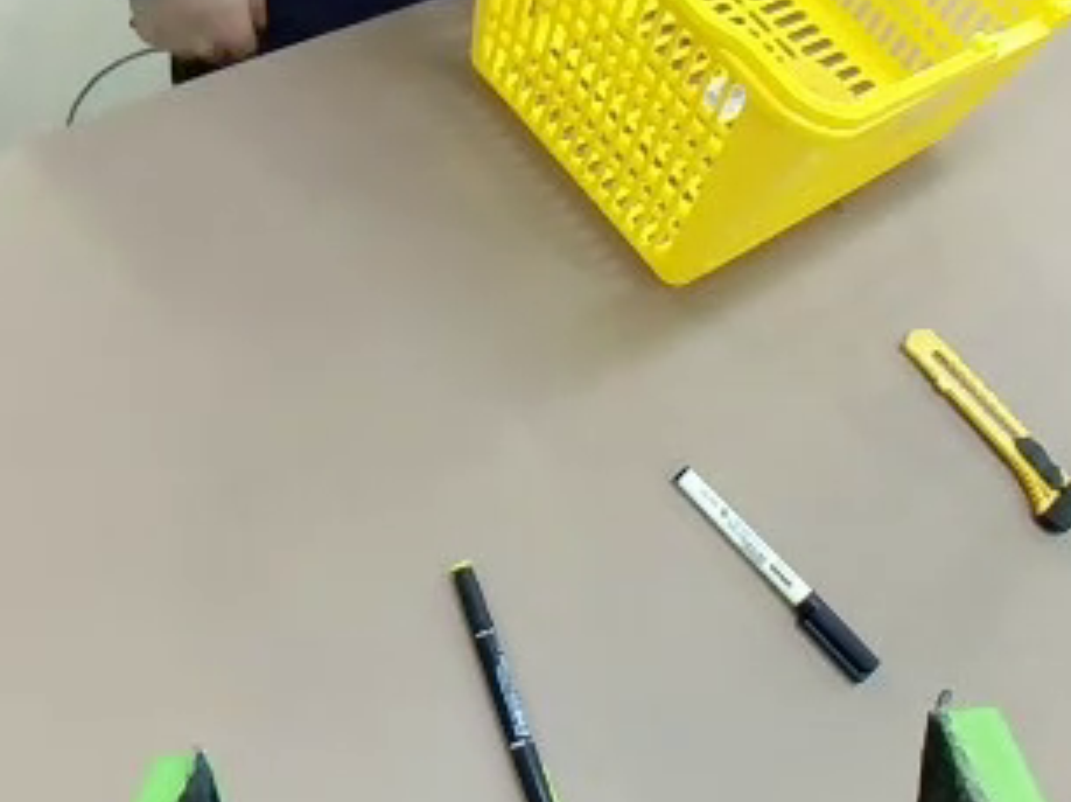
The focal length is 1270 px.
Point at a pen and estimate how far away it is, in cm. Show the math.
Location: (810, 604)
Edges: (680, 471), (867, 674)
Span in pixels = sqrt((867 - 680)^2 + (674 - 471)^2) = 276 px
Real span: about 13.7 cm
Distance = focal length * real span / span in pixels = 1270 * 13.7 / 276 = 63.0 cm
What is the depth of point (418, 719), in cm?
52.8
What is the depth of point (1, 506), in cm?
52.6
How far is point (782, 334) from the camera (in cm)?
68.9
